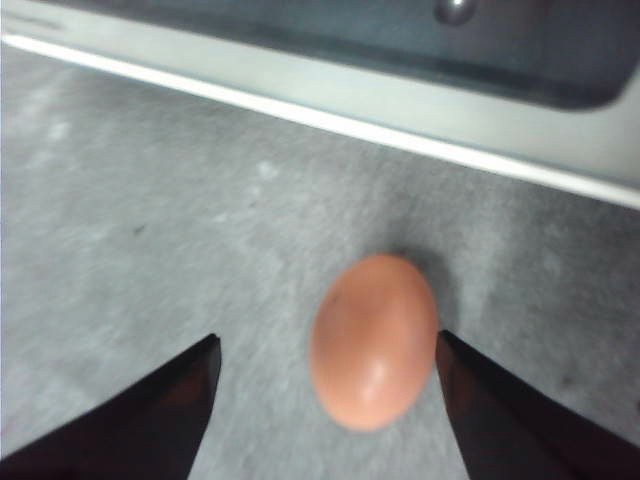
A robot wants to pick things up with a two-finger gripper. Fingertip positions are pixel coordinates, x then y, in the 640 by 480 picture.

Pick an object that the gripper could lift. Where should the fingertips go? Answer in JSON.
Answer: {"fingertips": [[296, 319], [466, 355]]}

